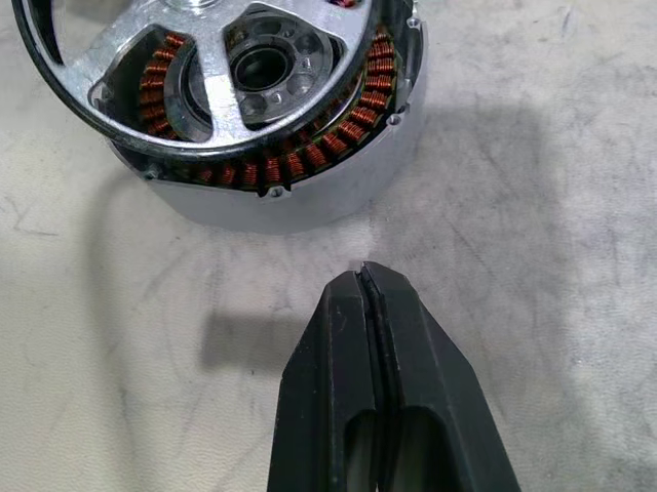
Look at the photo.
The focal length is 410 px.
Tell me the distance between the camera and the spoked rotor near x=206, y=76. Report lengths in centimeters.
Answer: Approx. 10.4 cm
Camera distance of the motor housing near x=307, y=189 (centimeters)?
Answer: Approx. 10.9 cm
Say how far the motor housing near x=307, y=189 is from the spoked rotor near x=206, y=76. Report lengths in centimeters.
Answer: Approx. 3.9 cm
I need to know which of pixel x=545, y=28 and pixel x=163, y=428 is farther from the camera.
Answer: Pixel x=545, y=28
